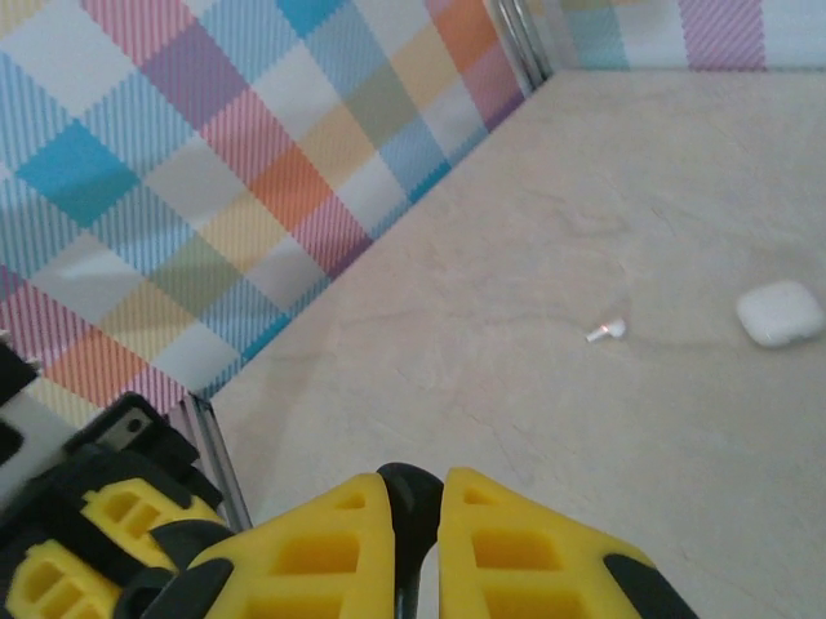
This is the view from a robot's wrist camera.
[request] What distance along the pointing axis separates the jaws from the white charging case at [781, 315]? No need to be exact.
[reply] around 24 cm
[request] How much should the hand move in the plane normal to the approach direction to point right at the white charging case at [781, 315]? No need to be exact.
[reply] right 25 cm and down 8 cm
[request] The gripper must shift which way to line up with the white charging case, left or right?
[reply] right
